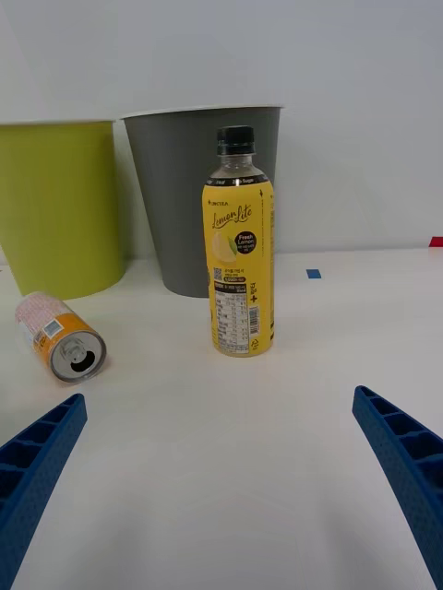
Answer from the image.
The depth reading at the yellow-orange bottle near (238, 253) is 0.307m.
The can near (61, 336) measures 0.050m across.
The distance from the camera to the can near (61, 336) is 0.319m.
